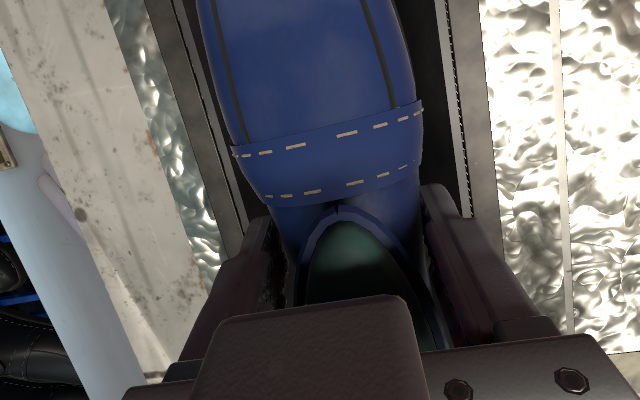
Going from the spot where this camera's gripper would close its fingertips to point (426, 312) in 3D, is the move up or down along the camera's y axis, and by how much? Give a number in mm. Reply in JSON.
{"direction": "down", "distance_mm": 26}

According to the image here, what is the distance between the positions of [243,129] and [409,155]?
61mm

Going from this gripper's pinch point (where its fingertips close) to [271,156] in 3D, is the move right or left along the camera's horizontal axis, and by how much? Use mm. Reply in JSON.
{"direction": "left", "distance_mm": 30}

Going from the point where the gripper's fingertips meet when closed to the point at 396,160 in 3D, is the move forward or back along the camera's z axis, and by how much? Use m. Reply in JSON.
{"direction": "back", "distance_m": 0.037}

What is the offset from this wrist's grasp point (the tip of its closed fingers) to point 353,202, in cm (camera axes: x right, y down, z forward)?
(-0.2, -1.1, -3.8)

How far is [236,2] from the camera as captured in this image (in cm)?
12.8

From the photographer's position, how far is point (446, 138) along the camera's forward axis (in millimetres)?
216

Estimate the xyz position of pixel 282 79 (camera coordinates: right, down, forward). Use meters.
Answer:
(-0.013, -0.043, 0.126)

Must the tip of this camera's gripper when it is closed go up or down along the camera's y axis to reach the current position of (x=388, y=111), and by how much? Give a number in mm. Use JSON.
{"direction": "up", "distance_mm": 42}

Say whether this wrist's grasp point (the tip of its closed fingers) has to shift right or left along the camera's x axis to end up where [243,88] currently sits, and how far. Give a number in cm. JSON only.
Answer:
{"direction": "left", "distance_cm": 4.1}

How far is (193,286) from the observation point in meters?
0.258

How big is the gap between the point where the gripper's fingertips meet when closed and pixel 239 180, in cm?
10.3

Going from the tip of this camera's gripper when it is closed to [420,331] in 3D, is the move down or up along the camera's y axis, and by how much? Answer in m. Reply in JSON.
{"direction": "down", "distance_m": 0.030}

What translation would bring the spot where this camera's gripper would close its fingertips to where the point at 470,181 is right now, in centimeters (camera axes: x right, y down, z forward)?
(7.8, -2.3, 5.6)

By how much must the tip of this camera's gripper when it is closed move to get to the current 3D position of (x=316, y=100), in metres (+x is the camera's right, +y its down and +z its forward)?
(-0.014, -0.047, -0.033)

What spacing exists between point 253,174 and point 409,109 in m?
0.061

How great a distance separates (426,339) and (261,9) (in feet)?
0.414

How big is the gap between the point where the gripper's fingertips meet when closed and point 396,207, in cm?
3.9

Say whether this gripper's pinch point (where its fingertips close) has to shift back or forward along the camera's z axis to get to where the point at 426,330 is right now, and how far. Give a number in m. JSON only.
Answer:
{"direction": "back", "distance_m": 0.043}

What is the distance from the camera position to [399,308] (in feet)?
0.169
